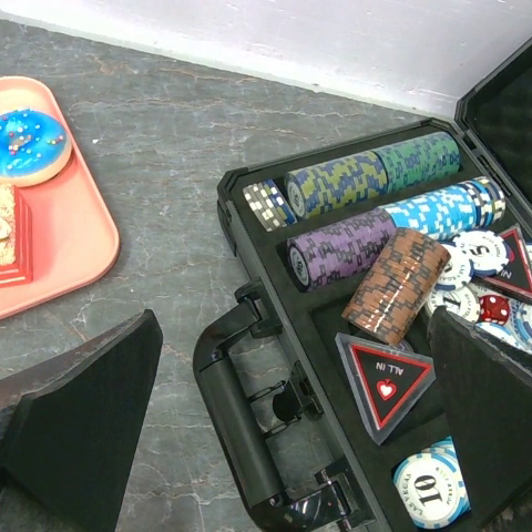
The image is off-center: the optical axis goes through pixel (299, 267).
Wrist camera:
Could you work out the 3D offset from the gripper's fingertips to the blue donut? Three numbers please, in cm, along the camera axes: x forward, y left, z up. [21.1, 20.8, 11.1]
